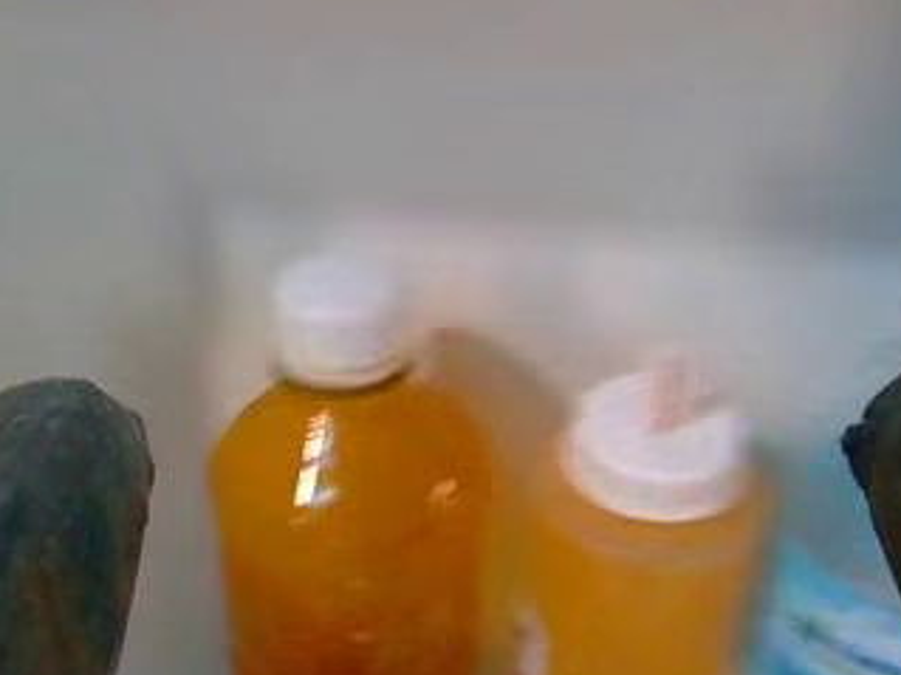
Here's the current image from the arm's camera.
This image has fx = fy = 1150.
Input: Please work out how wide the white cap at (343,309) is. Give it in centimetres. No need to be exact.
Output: about 3 centimetres
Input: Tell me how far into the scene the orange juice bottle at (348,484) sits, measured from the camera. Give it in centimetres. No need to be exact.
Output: about 27 centimetres
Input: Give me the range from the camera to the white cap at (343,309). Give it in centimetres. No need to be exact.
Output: about 26 centimetres
